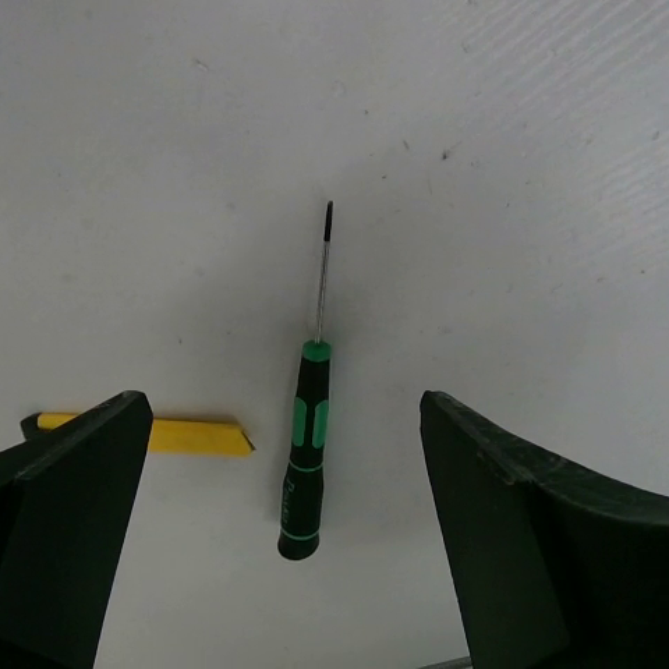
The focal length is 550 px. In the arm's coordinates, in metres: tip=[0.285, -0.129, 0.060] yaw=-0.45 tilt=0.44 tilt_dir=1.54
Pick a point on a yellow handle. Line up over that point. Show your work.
Yellow handle: at (187, 436)
Spot straight below the gripper: (308, 333)
Error right in the picture ≈ -0.048 m
Error up in the picture ≈ -0.050 m
Picture right, in the arm's axes = (cos(yaw), sin(yaw)) = (cos(-0.45), sin(-0.45)) = (0.900, -0.435)
Picture up, in the arm's axes = (-sin(yaw), cos(yaw)) = (0.435, 0.900)
Move = error right * picture right + error up * picture up = -0.048 * (0.900, -0.435) + (-0.050) * (0.435, 0.900) = (-0.065, -0.024) m
Target = tip + move = (0.285, -0.129) + (-0.065, -0.024) = (0.220, -0.153) m
Distance to move = sqrt((-0.065)^2 + (-0.024)^2) = 0.069 m
Lined up before the move (within 0.02 m)? 0.069 >= 0.02, so no
